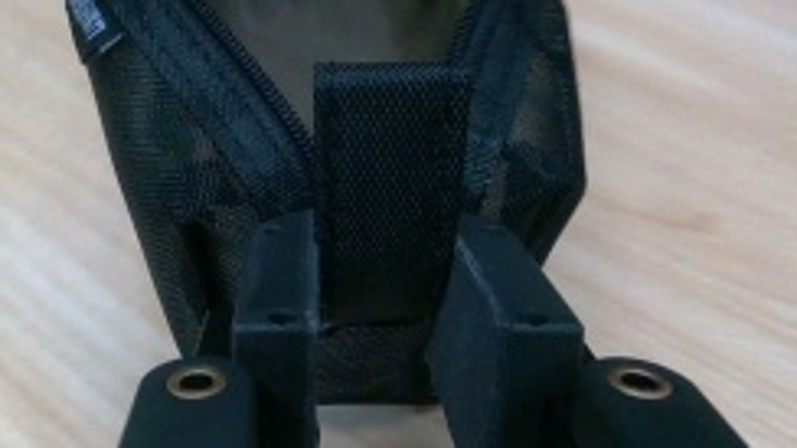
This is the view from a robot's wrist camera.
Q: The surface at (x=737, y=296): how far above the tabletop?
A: Approx. 0 mm.
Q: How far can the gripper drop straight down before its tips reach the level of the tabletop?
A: Approx. 48 mm.
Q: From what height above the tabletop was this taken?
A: Approx. 138 mm.
